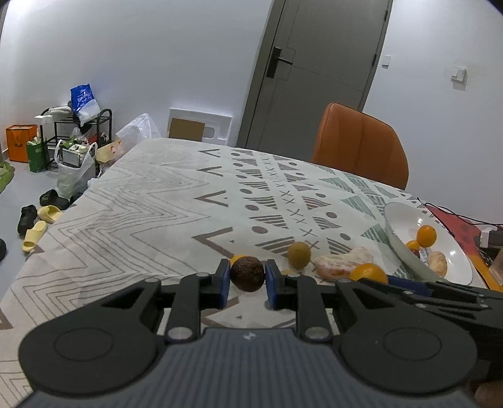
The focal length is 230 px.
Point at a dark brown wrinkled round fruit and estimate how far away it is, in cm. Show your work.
Location: (247, 271)
Endpoints: (247, 256), (247, 291)
Apparent size = 291 - 256 = 35 px
Real size ≈ 2.1 cm
Depth = focal length × real size / apparent size = 230 × 2.1 / 35 = 13.8 cm
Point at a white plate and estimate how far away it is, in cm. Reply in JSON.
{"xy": [404, 220], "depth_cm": 36.3}
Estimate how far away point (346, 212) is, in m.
0.358
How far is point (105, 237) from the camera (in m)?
0.201
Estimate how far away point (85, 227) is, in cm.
20.3
